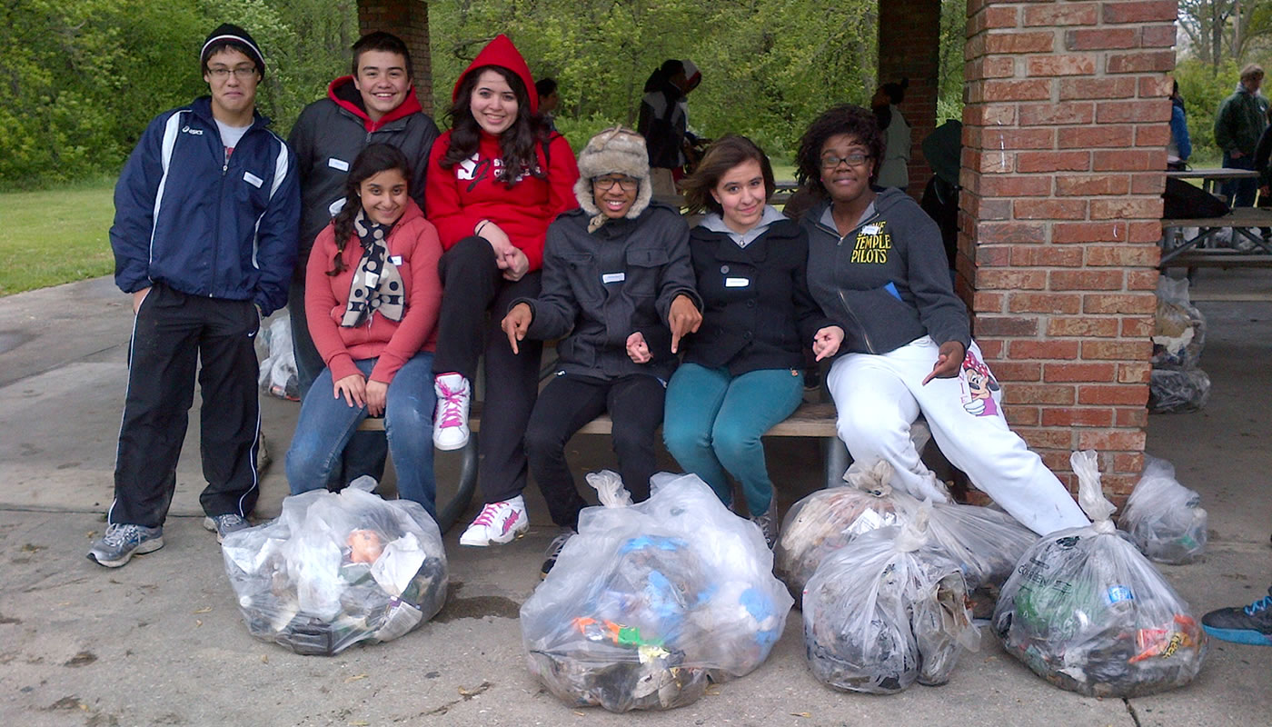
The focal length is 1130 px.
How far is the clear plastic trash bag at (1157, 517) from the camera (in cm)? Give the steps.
Edges: (1162, 459), (1162, 563)
True span ≈ 35.3 cm
Span in the image = 563 − 459 = 104 px
Distance from the camera = focal length × true span / span in the image = 1130 × 35.3 / 104 = 383.5 cm
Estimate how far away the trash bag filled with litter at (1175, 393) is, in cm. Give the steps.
Edges: (1149, 391), (1210, 391)
True span ≈ 30.7 cm
Span in the image = 1210 − 1149 = 61 px
Distance from the camera = focal length × true span / span in the image = 1130 × 30.7 / 61 = 568.7 cm
